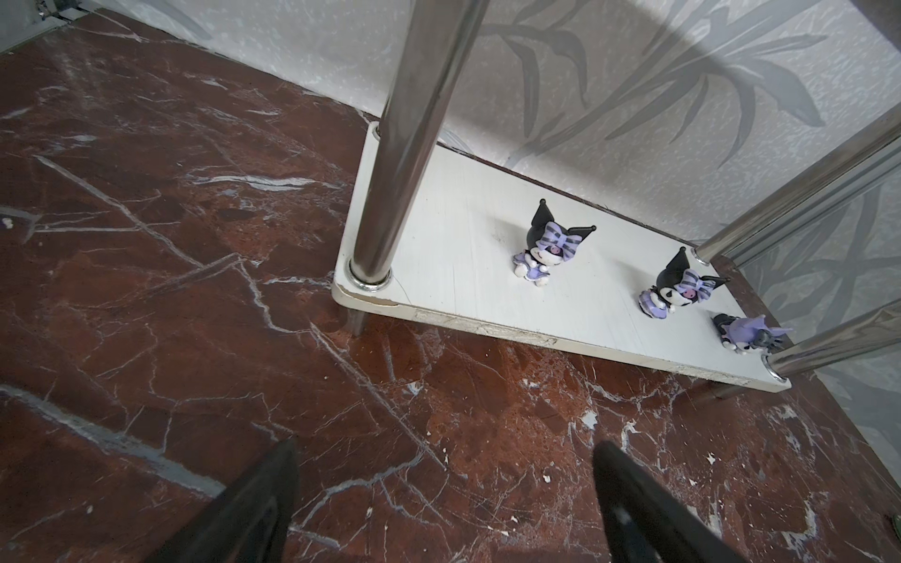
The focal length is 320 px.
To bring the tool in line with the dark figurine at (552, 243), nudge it right.
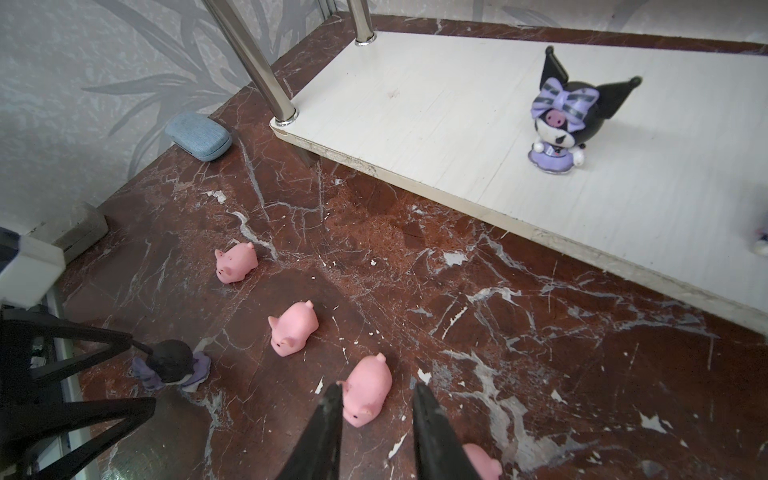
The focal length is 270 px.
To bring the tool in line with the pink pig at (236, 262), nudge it left.
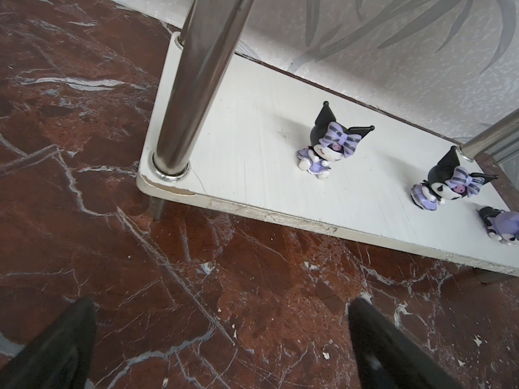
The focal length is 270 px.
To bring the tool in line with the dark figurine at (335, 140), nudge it right.
